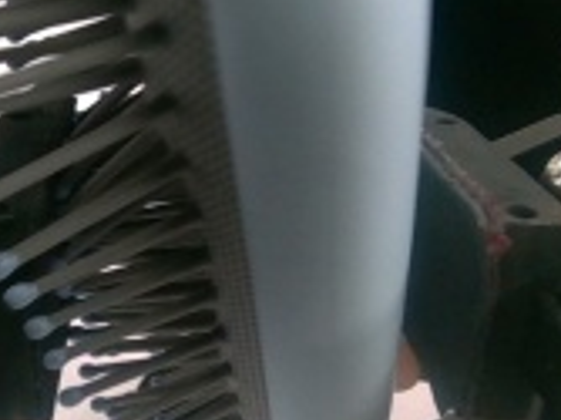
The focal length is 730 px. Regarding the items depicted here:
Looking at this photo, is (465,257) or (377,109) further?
(465,257)

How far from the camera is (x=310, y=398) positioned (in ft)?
0.28

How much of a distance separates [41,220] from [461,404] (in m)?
0.06

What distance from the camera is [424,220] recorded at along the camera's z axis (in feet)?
0.31

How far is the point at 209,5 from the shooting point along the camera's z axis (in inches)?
2.42

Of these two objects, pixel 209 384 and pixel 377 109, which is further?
pixel 209 384

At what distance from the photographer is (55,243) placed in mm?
79

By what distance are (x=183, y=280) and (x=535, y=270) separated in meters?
0.04

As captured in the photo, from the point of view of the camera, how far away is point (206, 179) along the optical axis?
7.6 centimetres

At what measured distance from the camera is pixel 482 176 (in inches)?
3.66

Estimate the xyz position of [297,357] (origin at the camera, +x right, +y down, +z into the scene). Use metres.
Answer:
(0.002, 0.016, 0.082)

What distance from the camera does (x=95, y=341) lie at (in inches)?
3.39

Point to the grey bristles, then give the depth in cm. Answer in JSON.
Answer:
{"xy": [92, 300], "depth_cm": 8.4}

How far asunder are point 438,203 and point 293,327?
2.6 centimetres

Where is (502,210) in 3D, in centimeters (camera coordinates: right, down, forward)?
(2.5, 0.0, 8.6)

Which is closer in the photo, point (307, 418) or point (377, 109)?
point (377, 109)

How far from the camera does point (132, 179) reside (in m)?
0.08
